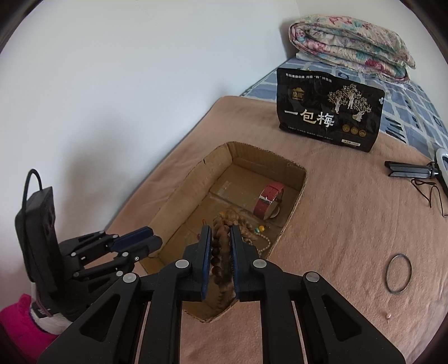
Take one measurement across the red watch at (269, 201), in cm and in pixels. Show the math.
Real span ≈ 5.7 cm
Opposite edges: (262, 219), (277, 183)
Apparent span = sqrt((277 - 262)^2 + (219 - 183)^2) = 39 px
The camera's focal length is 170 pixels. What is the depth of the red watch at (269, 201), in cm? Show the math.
Depth = focal length * real span / apparent span = 170 * 5.7 / 39 = 24.8 cm
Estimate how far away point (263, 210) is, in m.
0.232
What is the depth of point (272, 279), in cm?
6.5
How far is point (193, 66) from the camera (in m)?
0.401
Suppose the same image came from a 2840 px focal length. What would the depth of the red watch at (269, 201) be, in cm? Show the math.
Depth = focal length * real span / apparent span = 2840 * 5.7 / 39 = 415.1 cm
